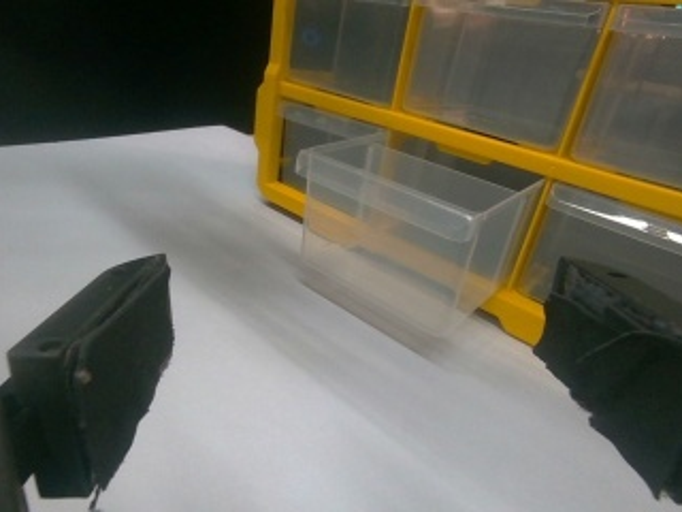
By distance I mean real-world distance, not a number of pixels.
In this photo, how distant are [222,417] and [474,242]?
0.153 m

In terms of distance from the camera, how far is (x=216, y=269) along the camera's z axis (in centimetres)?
34.3

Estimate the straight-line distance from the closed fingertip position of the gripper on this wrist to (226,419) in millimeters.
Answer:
145

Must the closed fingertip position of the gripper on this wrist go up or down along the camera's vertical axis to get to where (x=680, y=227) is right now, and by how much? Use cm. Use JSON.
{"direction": "up", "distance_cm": 2.2}

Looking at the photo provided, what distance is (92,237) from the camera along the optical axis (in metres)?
0.358

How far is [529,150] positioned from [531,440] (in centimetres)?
16.9

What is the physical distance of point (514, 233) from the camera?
291mm

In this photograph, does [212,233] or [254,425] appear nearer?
[254,425]

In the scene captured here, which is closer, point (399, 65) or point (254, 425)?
point (254, 425)

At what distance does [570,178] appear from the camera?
0.924 feet

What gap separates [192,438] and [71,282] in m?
0.160

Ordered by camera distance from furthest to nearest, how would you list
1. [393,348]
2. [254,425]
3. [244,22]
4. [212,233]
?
[244,22] > [212,233] > [393,348] > [254,425]

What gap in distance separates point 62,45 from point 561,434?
2.027 feet

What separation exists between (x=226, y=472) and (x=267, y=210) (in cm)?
29.1

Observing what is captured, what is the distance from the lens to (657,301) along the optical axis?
0.076 meters

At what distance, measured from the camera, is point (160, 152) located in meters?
0.566

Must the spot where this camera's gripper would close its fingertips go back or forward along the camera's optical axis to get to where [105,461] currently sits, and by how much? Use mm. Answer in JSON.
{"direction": "back", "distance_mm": 45}

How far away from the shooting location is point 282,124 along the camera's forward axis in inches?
16.76

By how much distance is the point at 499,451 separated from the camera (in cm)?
23.4

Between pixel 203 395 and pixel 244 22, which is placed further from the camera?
pixel 244 22

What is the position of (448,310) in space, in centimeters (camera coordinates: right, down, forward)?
(6.0, 3.0, 26.3)

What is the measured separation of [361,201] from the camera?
260 mm

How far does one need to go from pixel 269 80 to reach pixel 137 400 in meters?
0.380

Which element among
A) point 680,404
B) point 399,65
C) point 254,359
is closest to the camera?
point 680,404

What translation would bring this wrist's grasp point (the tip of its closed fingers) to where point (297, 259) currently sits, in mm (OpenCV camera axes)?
(-37, -4, 263)

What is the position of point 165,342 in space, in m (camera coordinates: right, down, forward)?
(-0.034, 0.017, 0.087)

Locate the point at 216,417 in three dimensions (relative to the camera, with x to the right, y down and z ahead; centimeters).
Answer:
(-6.2, 7.9, 22.5)
